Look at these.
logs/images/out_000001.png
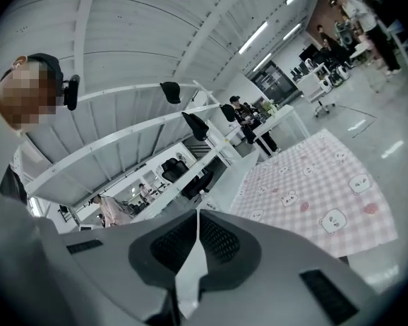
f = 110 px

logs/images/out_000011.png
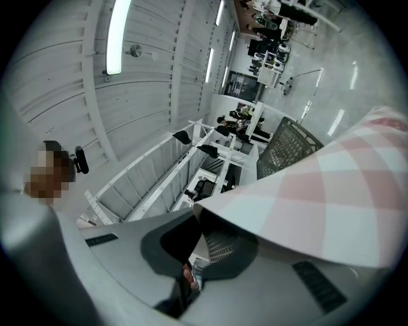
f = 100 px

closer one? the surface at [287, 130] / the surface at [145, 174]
the surface at [287, 130]
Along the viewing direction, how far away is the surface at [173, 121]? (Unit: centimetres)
250.2 cm
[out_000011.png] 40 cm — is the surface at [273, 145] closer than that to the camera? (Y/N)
N
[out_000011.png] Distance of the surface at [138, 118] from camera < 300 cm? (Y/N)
Y
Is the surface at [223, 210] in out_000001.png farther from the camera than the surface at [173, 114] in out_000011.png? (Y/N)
N
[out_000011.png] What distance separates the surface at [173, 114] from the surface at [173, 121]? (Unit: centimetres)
17.8 cm
